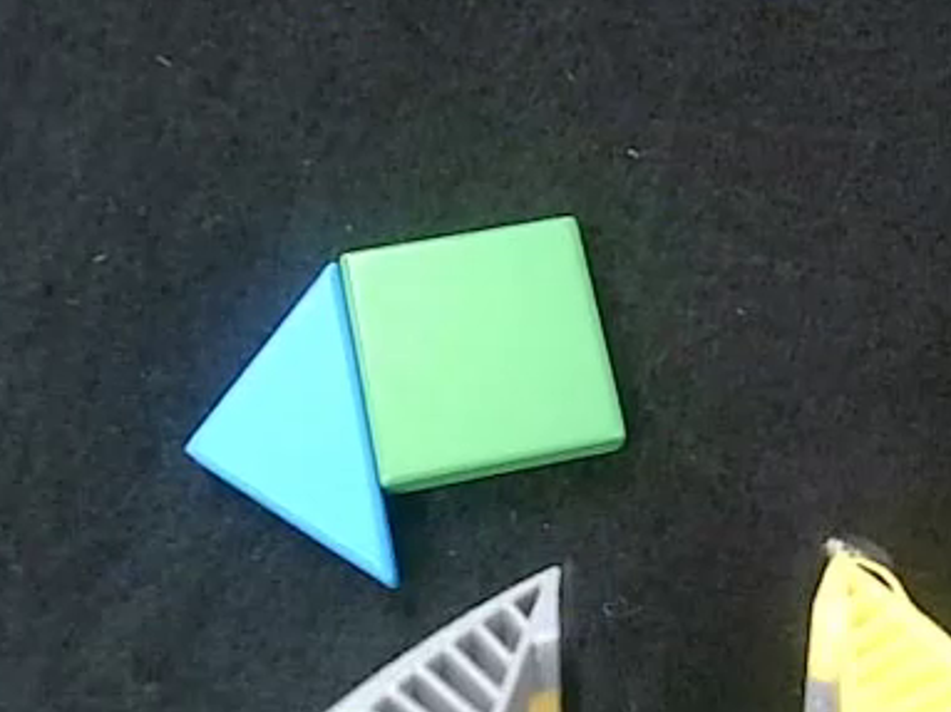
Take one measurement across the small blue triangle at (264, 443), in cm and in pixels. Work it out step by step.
True span ≈ 2.4 cm
Edges: (189, 458), (367, 424)
Span in the image = √((367 - 189)² + (458 - 424)²) = 181 px
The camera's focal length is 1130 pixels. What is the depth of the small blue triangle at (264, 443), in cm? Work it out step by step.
Depth = focal length · true span / span in the image = 1130 · 2.4 / 181 = 15.0 cm
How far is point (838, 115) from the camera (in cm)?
18.4
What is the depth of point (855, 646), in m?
0.117
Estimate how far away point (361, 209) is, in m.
0.172
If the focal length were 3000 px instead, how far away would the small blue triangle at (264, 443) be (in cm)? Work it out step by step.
Depth = focal length · true span / span in the image = 3000 · 2.4 / 181 = 39.8 cm
